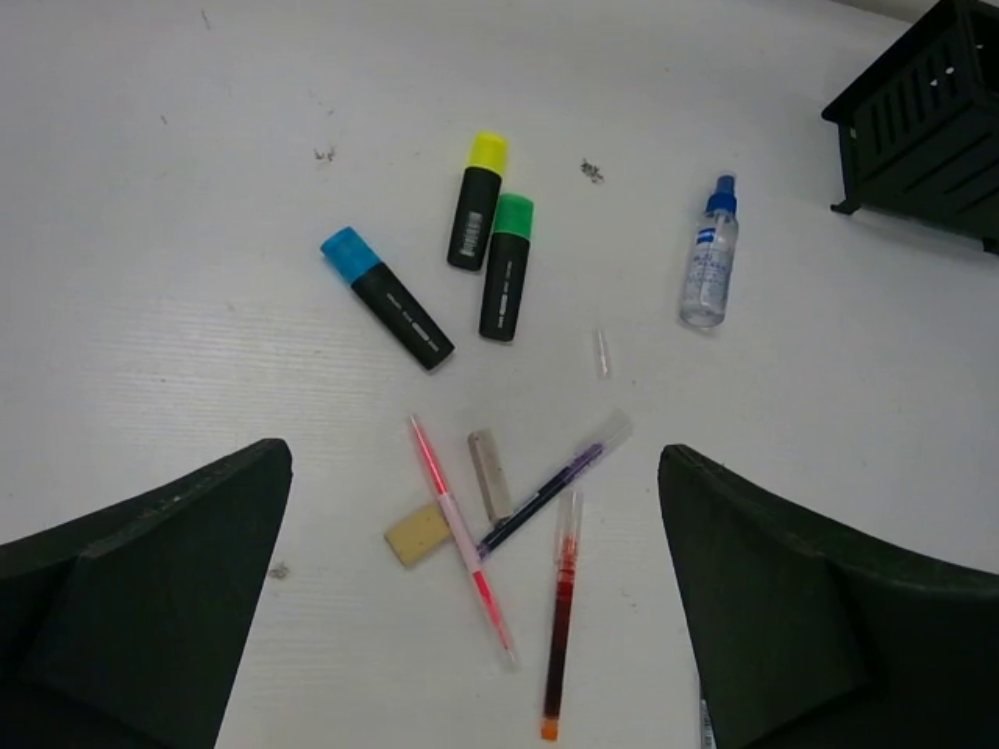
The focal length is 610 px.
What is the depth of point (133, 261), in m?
0.366
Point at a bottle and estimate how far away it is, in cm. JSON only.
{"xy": [709, 269], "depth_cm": 43.4}
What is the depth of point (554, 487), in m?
0.381
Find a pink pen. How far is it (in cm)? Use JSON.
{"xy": [448, 507], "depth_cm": 35.7}
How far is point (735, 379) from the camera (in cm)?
44.6
